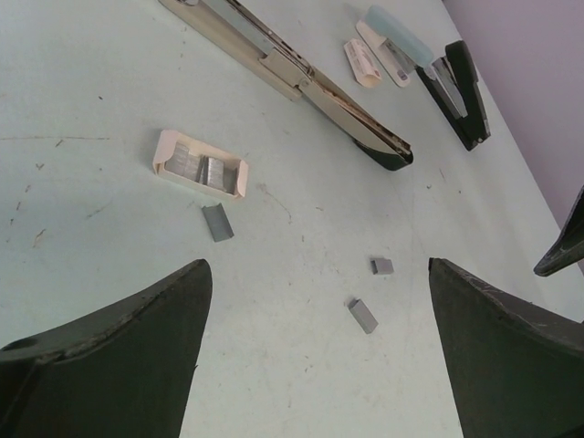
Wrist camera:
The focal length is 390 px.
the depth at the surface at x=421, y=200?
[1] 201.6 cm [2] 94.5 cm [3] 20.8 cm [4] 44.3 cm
4

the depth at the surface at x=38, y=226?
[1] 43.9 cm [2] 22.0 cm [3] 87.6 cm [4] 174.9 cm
2

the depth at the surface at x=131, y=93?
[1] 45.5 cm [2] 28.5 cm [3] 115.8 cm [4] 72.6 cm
2

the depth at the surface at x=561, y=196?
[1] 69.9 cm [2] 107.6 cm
1

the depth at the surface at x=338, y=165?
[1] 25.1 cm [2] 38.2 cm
2

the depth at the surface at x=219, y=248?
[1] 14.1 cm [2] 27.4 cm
2

